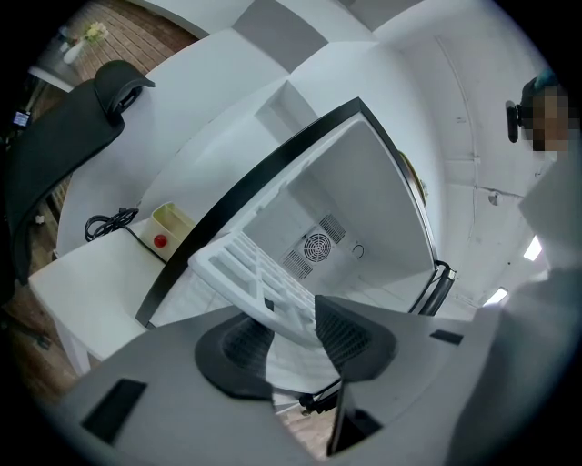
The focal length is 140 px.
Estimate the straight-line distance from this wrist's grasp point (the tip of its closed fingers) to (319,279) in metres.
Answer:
0.299

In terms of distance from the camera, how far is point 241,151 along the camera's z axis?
0.508 metres

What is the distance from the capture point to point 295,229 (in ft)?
1.141

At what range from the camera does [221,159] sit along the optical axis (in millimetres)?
485

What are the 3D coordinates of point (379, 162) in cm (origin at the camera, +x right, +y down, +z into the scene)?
(13.4, -10.3, 17.5)

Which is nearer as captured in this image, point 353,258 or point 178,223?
point 178,223

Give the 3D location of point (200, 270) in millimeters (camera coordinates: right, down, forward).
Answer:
(-45, 20, 59)

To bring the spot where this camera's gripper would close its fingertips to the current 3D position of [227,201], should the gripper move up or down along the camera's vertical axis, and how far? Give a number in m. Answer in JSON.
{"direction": "up", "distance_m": 0.080}

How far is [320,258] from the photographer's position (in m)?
0.370

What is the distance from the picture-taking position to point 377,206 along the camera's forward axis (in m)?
0.248

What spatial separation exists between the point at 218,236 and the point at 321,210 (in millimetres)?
284

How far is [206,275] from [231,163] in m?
0.570

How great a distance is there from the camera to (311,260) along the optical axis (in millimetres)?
366

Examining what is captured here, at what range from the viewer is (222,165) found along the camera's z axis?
1.611 feet

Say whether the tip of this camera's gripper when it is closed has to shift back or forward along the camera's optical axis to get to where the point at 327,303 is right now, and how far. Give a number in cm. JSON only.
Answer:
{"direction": "back", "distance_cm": 2.9}

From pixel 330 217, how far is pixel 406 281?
25.2 centimetres

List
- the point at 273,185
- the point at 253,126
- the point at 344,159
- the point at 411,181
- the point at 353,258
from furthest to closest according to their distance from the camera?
the point at 253,126
the point at 353,258
the point at 344,159
the point at 411,181
the point at 273,185

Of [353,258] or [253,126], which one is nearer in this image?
[353,258]

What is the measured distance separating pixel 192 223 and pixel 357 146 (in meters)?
0.414

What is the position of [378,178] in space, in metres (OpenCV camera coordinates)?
(0.146, -0.086, 0.199)

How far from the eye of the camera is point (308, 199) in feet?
1.131

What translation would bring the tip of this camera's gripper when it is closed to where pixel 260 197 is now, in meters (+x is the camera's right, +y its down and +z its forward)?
(-0.038, -0.085, 0.018)

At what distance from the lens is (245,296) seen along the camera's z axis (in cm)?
6.8

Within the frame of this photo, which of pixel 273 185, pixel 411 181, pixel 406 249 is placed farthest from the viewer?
pixel 406 249

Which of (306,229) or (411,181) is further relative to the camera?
(306,229)

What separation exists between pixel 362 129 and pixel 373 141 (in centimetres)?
2.3

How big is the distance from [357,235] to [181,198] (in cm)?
64.9
